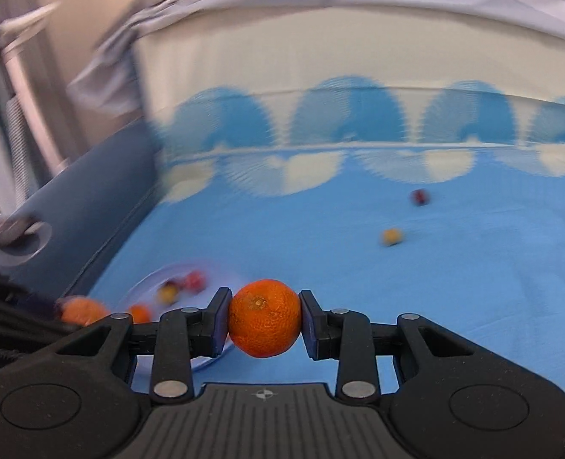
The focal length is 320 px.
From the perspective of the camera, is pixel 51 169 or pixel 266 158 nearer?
pixel 266 158

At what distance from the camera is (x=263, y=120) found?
712mm

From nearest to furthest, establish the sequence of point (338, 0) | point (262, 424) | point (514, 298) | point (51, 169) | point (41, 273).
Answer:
point (262, 424), point (514, 298), point (41, 273), point (338, 0), point (51, 169)

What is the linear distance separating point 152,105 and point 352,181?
540 mm

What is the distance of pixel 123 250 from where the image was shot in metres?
0.561

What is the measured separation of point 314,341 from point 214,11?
0.762 metres

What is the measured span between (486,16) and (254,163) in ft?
2.215

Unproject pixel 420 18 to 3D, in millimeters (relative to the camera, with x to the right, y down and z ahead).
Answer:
(313, -463, 544)

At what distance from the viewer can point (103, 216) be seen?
0.543 metres

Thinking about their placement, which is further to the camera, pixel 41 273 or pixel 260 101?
pixel 260 101

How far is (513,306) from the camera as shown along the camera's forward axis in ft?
1.026

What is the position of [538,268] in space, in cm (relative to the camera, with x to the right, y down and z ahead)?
(36.4, 5.7, 34.2)

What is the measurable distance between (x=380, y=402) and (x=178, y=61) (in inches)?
31.72

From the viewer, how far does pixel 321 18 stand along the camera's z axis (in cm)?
58.5

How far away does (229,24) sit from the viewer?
61.6 centimetres

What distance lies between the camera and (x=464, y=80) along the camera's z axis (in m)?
0.587

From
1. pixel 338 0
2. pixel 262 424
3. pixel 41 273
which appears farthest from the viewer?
pixel 338 0

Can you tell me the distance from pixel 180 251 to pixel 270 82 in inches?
16.64

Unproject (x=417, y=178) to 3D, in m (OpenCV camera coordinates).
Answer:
(0.270, -0.100, 0.589)

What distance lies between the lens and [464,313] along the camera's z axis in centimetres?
33.3

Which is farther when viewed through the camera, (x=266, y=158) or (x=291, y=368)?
(x=266, y=158)

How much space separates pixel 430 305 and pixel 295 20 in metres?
0.621

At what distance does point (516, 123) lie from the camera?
0.595 m
